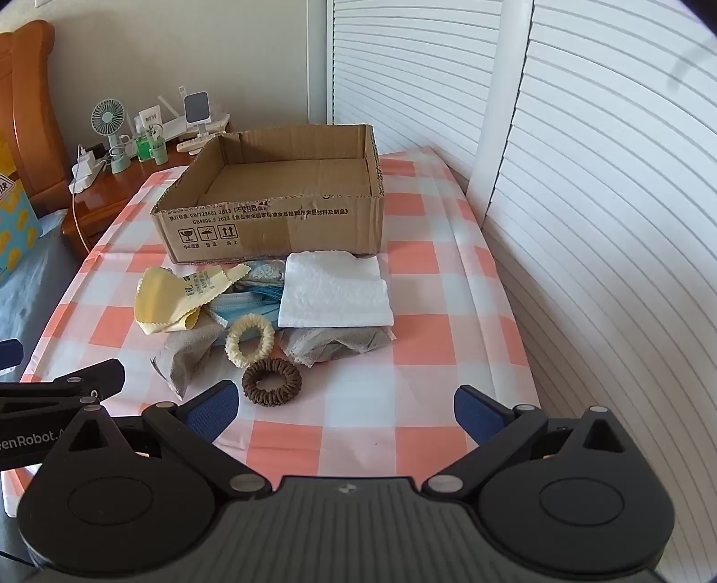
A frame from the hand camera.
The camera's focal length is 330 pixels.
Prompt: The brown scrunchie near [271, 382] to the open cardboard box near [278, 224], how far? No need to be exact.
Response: 16 centimetres

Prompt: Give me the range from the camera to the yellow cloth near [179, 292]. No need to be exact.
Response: 29 centimetres

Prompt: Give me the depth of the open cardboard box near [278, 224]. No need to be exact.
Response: 33 centimetres

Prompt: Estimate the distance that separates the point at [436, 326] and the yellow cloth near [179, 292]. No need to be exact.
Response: 25 centimetres

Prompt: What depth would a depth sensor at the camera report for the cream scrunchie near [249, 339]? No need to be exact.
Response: 29 centimetres

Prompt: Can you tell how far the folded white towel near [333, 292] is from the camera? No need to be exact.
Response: 30 centimetres

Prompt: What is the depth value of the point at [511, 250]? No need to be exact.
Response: 45 centimetres

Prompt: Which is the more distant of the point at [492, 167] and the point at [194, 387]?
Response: the point at [492, 167]

